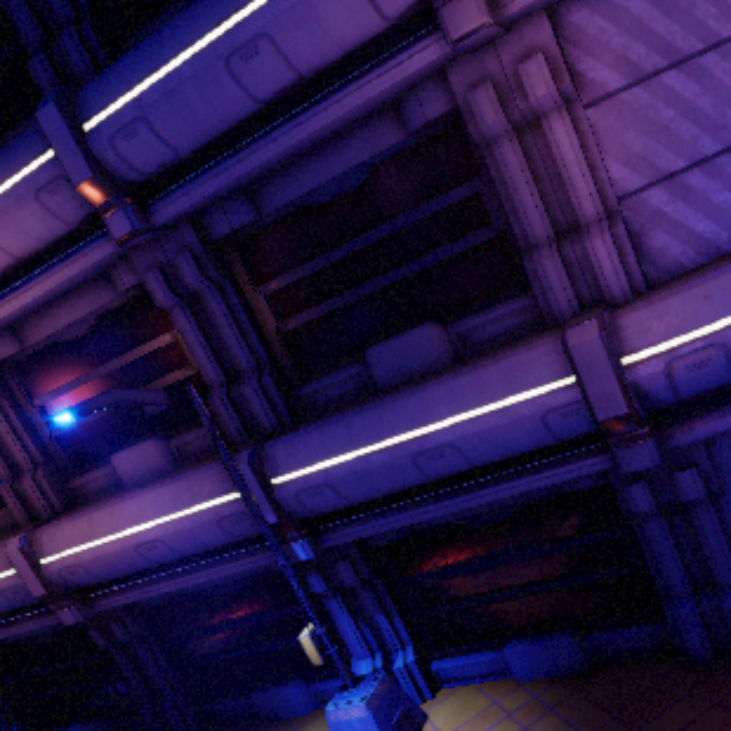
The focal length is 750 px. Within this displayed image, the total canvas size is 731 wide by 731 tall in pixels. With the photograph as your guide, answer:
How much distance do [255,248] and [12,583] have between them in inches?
281

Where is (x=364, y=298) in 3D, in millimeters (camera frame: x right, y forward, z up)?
(35, 10077, 806)

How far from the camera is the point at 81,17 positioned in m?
10.2

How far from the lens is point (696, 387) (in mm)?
7527

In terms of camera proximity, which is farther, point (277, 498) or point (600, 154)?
point (277, 498)

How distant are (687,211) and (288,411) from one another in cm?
564

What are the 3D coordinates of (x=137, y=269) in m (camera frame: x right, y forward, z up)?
(-3.00, 10.86, 1.19)

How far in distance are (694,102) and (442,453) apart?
4.61 metres

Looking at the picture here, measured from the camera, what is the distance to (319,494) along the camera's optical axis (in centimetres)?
970

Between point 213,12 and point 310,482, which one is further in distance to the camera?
point 310,482

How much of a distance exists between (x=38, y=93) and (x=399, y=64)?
574 centimetres

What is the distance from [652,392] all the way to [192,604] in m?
9.09

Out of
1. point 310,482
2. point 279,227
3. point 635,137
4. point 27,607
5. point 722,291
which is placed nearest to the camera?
point 722,291

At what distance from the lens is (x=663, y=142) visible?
26.2 ft

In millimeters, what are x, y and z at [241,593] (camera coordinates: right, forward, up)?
(-2039, 12592, -3886)

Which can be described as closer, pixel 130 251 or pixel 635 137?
pixel 635 137

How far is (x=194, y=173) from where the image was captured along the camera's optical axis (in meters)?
9.64

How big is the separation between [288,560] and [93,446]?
15.3ft

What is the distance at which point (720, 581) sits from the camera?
8582 millimetres

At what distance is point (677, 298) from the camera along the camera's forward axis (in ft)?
24.4

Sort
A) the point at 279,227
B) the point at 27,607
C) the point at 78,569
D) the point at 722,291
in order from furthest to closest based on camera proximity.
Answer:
the point at 27,607
the point at 78,569
the point at 279,227
the point at 722,291

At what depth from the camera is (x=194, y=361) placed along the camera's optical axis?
1114 cm

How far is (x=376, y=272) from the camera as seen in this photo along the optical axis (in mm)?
9903
